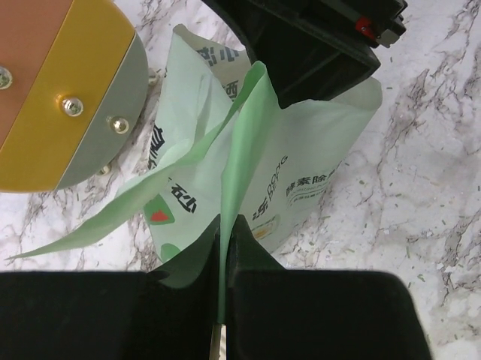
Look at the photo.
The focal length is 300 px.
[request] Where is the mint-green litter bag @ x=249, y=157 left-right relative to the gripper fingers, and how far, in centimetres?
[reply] right by 1.0
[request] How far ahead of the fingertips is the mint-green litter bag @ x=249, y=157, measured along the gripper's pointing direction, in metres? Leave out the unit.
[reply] 0.009
